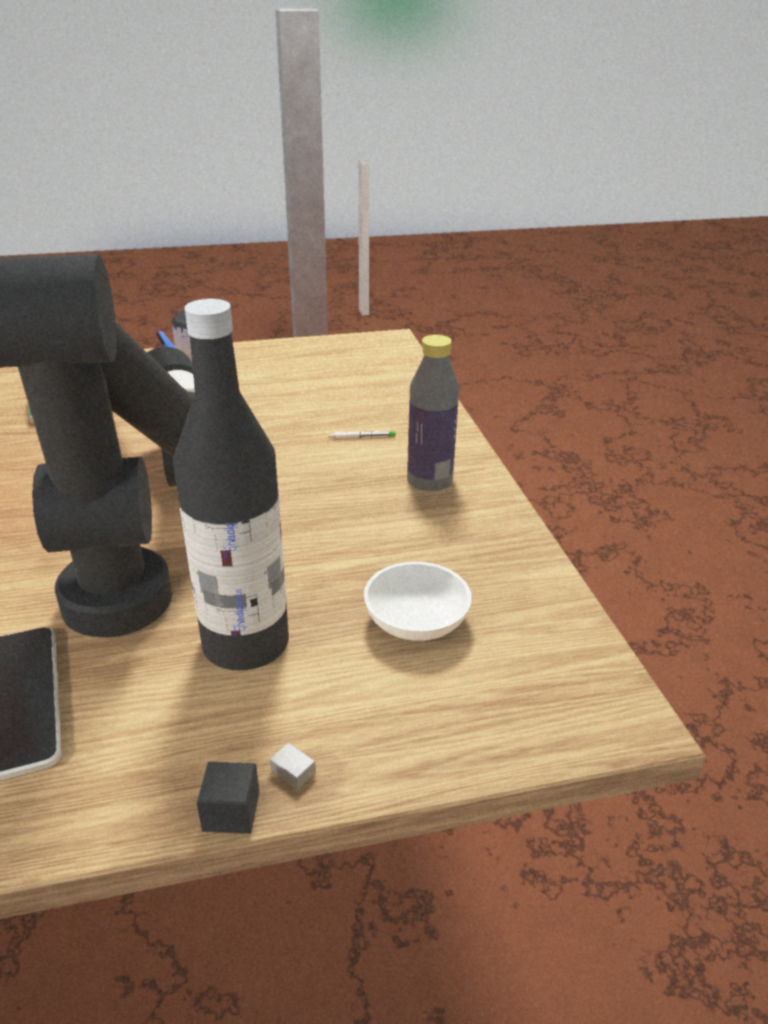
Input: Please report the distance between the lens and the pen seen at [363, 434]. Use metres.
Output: 1.012 m
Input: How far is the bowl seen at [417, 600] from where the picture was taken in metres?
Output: 0.749 m
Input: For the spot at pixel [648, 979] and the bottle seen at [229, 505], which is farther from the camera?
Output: the spot at pixel [648, 979]
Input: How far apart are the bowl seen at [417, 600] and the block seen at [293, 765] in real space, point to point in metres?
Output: 0.218 m
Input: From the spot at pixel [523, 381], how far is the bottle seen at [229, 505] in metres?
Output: 2.939 m
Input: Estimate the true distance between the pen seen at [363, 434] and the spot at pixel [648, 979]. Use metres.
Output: 1.079 m
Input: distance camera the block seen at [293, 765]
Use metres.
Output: 0.581 m
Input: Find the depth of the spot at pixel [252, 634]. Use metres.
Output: 0.658 m
